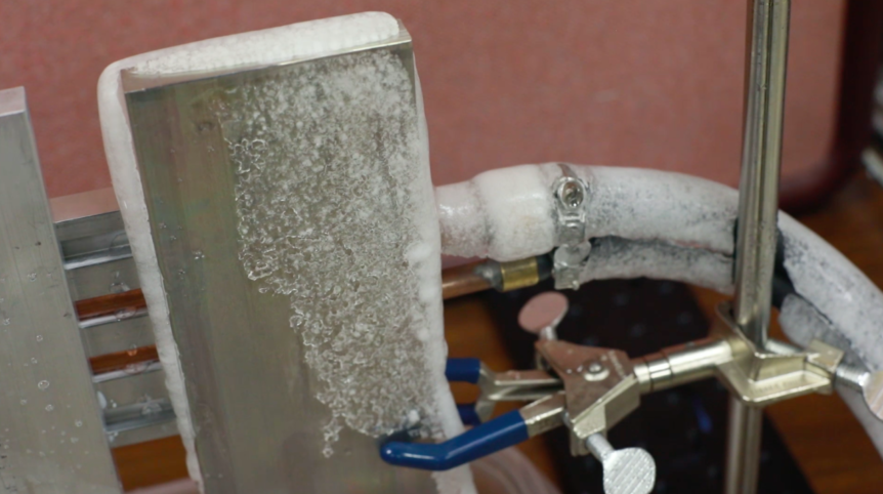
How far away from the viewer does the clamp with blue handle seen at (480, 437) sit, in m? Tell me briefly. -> 0.574 m or so.
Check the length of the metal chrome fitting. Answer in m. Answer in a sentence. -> I make the metal chrome fitting about 0.048 m.
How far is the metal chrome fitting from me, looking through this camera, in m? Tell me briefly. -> Looks like 0.566 m.
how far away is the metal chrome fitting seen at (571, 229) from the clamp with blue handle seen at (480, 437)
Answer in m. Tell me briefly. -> ~0.094 m
